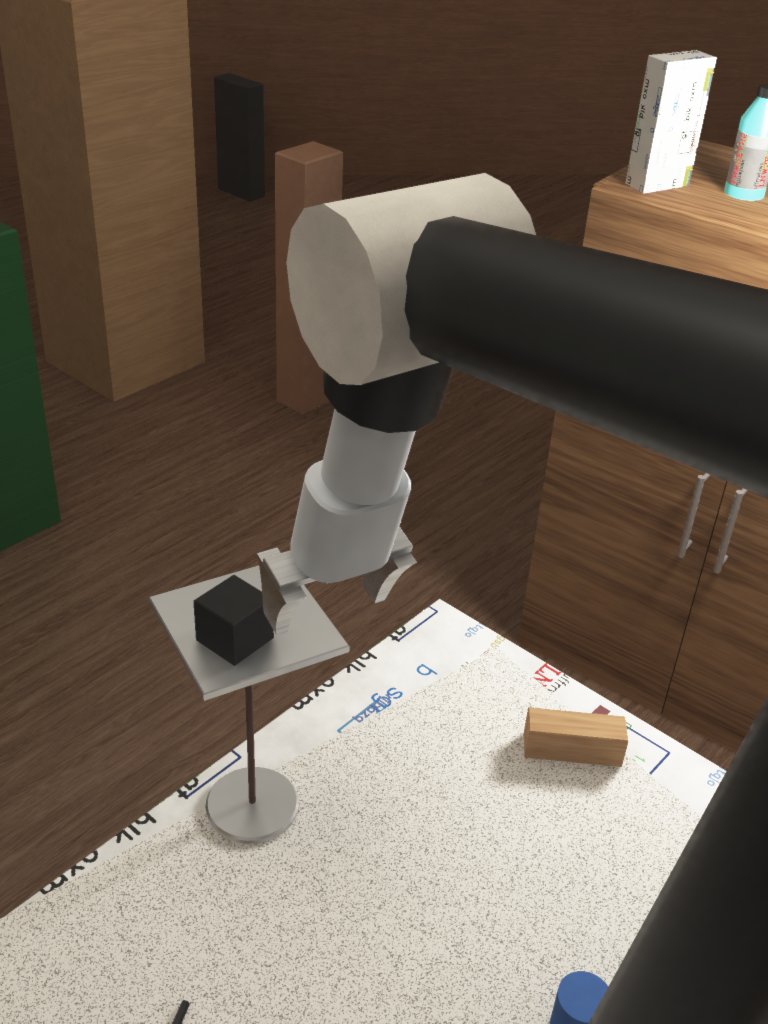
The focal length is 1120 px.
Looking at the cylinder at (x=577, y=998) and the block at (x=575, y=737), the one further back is the block.
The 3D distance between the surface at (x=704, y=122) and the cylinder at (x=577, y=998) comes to 156.2 in.
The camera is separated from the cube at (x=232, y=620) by 32.5 in.
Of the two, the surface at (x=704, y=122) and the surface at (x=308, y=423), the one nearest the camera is the surface at (x=308, y=423).
